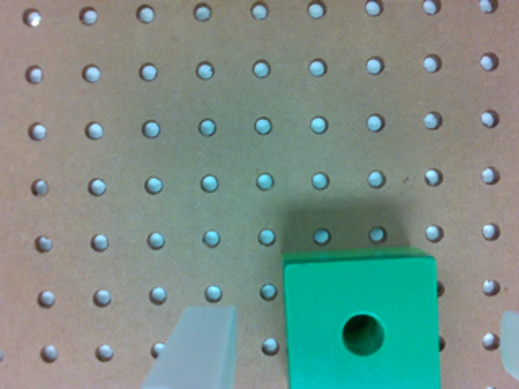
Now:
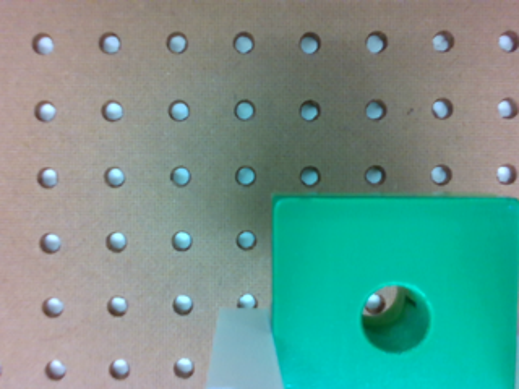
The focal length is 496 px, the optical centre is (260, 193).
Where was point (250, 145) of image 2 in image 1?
[270, 211]
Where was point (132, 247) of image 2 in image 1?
[171, 299]
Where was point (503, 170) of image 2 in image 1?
[488, 228]
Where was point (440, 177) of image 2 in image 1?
[434, 234]
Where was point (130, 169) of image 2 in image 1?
[169, 234]
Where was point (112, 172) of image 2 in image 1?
[154, 237]
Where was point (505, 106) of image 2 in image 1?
[488, 173]
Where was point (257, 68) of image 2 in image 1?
[274, 147]
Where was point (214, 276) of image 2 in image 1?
[242, 323]
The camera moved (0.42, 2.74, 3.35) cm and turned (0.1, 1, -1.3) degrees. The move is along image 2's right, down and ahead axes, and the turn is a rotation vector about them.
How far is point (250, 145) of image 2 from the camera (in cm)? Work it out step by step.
Match in image 1: (270, 211)
Lens distortion: small
Corrected for the turn = (270, 211) rotated by (-0.1, -1, 1.3) degrees = (261, 212)
Disparity in y = 212 - 145 = 67 px
Pixels from centre = 212 - 193 = 19 px
Depth = (focal length * move down - pixels from centre * move ahead) / disparity = (496 * 2.74 - 19 * 3.35) / 67 = (1359.04 - 63.65) / 67 = 1295.39 / 67 = 19.3 cm
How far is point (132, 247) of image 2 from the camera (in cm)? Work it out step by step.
Match in image 1: (171, 299)
Lens distortion: small
Corrected for the turn = (171, 299) rotated by (-0.1, -1, 1.3) degrees = (160, 298)
Disparity in y = 298 - 247 = 51 px
Pixels from centre = 298 - 193 = 105 px
Depth = (focal length * move down - pixels from centre * move ahead) / disparity = (496 * 2.74 - 105 * 3.35) / 51 = (1359.04 - 351.75) / 51 = 1007.29 / 51 = 19.8 cm
